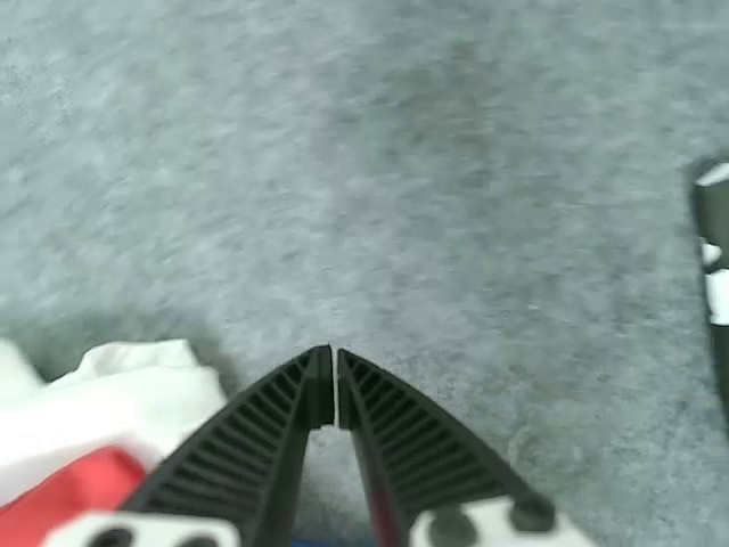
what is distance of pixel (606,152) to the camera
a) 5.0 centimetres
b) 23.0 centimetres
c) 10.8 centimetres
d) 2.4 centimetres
b)
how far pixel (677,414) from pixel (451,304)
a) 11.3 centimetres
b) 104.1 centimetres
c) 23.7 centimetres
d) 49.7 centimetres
a)
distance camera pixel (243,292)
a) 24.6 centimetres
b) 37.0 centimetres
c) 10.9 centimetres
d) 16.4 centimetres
a)
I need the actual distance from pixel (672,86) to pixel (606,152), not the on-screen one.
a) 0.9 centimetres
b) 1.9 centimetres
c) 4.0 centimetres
c)
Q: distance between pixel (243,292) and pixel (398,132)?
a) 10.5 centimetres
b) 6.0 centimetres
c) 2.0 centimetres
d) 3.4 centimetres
a)
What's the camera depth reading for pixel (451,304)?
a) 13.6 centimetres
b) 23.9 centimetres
b)
